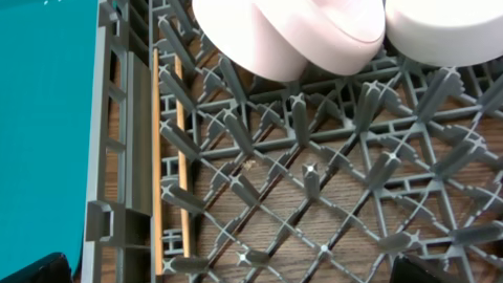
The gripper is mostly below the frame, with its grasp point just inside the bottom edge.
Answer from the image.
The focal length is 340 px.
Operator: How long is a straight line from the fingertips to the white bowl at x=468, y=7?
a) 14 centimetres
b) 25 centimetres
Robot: b
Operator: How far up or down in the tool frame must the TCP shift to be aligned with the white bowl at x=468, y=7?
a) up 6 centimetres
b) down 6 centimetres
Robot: a
